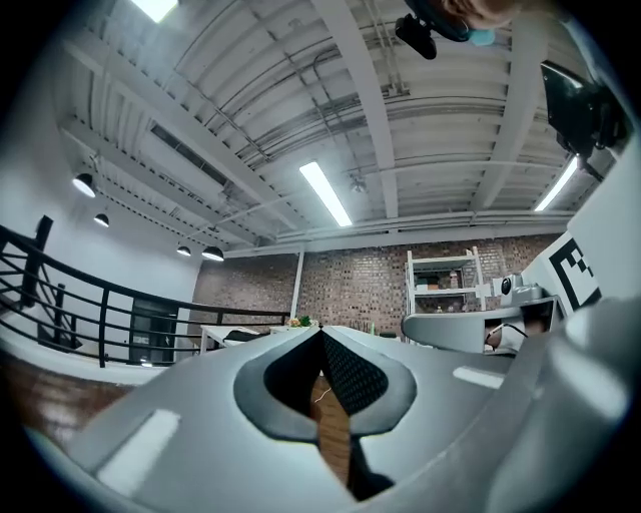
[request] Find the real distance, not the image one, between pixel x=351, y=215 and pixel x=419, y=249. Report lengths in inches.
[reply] 57.8 in.
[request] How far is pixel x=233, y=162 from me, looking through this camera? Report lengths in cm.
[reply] 172.6 cm.
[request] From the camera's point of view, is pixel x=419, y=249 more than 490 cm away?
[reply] No.
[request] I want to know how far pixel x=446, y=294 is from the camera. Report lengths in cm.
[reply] 170.9 cm.
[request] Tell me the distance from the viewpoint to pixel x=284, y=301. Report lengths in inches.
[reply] 131.2 in.
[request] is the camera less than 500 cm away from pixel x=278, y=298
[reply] Yes.
